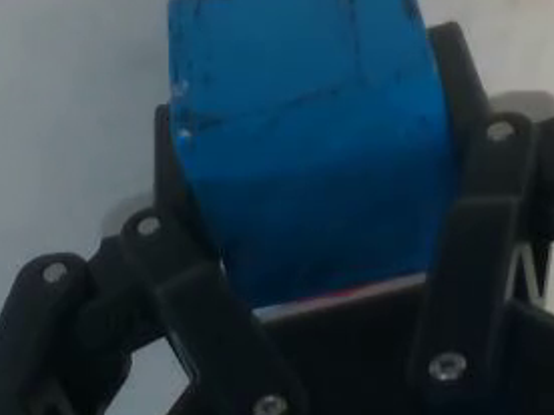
Q1. Please tell me the depth of the point at (135, 145) as seen from the camera. Use millimeters. Answer in JSON.
A1. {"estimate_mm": 386}

Q2. Depth reading at the point at (87, 139), in millimeters? Answer in JSON.
A2. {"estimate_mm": 385}

Q3. Is the point at (157, 9) less than 500 millimetres from the camera? Answer in JSON.
A3. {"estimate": true}

Q4. How far from the camera would you say the point at (115, 177) is, in millimeters? Answer in JSON.
A4. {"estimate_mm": 395}

Q5. Tell me how far into the scene the point at (39, 229) sits, measured from the camera. Use millimeters. Answer in JSON.
A5. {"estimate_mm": 410}

Q6. what depth is the point at (55, 73) at
Use millimeters. Answer in JSON.
A6. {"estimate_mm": 368}

Q7. Can you tell how far the point at (99, 99) is from the camera, in millimeters? Answer in JSON.
A7. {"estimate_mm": 375}

